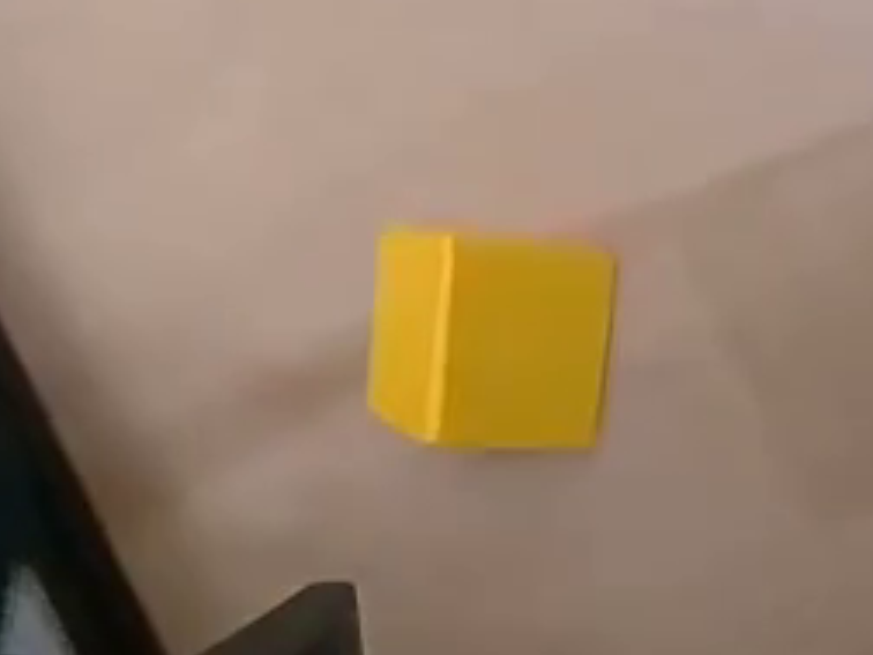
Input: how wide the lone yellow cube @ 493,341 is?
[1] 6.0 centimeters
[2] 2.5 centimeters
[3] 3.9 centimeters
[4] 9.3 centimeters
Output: 3
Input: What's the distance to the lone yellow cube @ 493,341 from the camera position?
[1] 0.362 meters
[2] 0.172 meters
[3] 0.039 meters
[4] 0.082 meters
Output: 2
